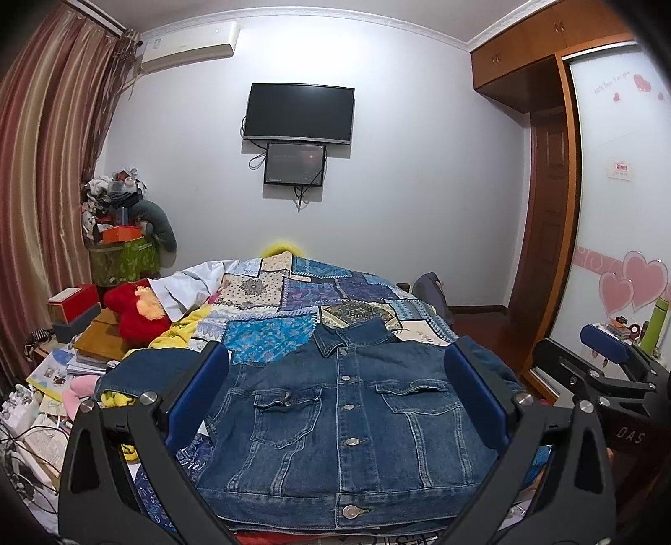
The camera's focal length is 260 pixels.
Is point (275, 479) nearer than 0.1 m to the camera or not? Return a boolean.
False
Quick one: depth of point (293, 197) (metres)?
1.754 m or so.
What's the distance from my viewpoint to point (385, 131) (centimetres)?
About 168.6 cm.
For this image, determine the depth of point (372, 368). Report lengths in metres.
Maybe 0.513 m.
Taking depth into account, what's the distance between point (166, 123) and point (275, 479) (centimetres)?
223.3 cm
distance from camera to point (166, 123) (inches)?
That's 56.7 in.
